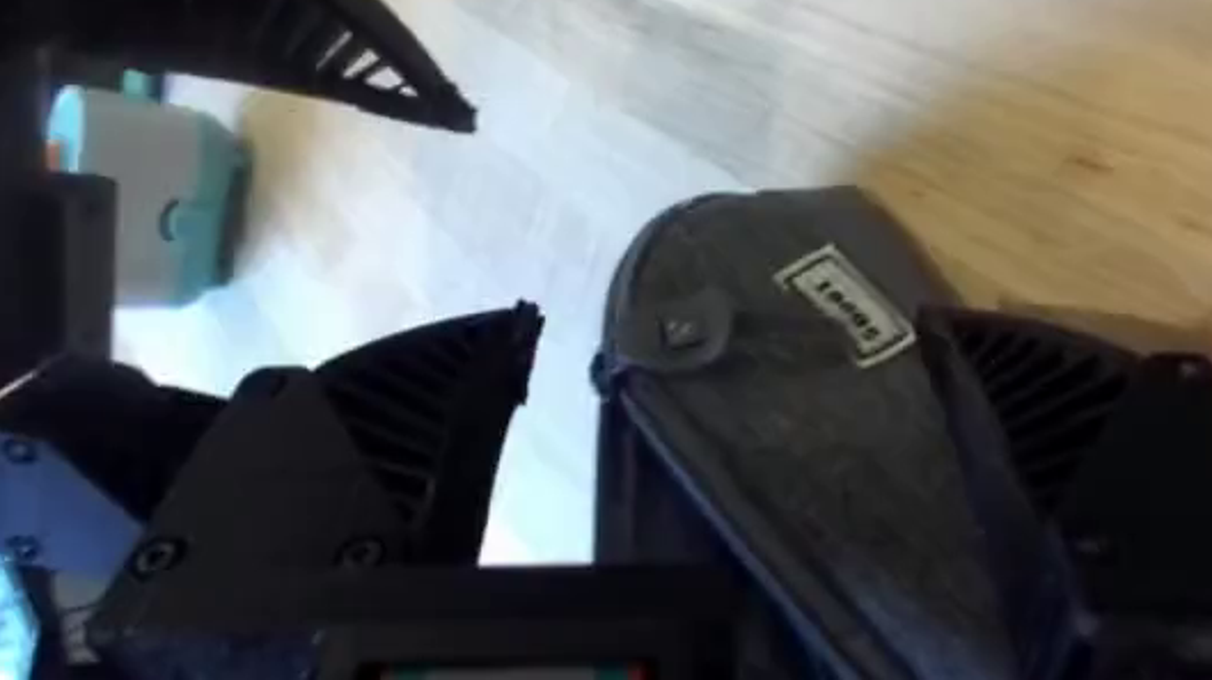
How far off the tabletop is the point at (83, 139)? 9.3 cm.
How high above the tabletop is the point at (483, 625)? 18.9 cm.
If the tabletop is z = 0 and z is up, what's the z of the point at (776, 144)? 0.0 cm.
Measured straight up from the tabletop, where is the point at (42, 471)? 17.4 cm.
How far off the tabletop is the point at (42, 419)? 17.5 cm.
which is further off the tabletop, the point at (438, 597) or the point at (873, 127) The point at (438, 597).
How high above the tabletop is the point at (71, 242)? 17.1 cm.
